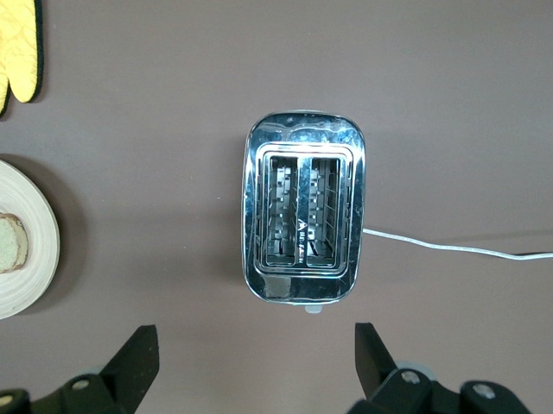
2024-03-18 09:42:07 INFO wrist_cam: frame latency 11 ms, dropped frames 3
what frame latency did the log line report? The frame latency was 11 ms.
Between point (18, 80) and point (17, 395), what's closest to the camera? Point (17, 395)
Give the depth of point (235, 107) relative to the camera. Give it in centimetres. 58.4 cm
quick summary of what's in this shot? A two-slot toaster with a white cord sits on a grey-brown surface, with a piece of bread on a white plate and part of a yellow mitt at the left, and dark gripper fingers along the bottom edge.
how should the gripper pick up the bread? Gently, by the crust edges.
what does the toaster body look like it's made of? It looks like shiny, polished metal.
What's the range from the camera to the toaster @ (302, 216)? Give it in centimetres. 42.0 cm
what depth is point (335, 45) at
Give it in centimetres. 57.1 cm
